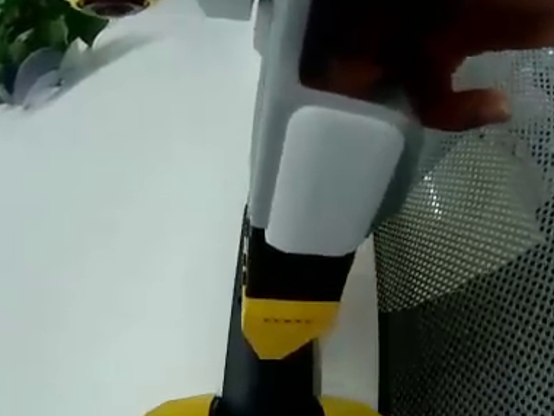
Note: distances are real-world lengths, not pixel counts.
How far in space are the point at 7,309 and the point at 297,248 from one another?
0.659 feet

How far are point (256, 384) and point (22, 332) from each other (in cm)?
14.9

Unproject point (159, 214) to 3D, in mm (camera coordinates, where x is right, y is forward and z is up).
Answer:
(-75, 187, -3)

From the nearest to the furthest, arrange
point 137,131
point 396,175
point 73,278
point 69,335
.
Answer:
1. point 396,175
2. point 69,335
3. point 73,278
4. point 137,131

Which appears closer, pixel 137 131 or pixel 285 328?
pixel 285 328

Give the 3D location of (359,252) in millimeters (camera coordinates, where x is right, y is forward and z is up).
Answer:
(47, 168, -24)

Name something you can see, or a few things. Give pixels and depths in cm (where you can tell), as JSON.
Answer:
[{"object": "potted green plant", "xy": [21, 31]}, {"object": "white table", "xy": [50, 278], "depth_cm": 15.2}]

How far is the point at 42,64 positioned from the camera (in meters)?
0.356

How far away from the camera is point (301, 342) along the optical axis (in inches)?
3.60

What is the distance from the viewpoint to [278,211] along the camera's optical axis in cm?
5.8

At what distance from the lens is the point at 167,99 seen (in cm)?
29.5

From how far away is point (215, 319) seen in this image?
5.59 inches

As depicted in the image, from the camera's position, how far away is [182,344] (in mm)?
133

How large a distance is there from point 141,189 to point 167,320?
0.336 feet

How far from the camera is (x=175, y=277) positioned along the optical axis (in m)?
0.157

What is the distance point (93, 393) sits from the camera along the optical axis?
0.110m

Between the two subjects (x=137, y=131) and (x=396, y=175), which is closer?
(x=396, y=175)

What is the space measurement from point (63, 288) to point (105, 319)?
4.0 centimetres
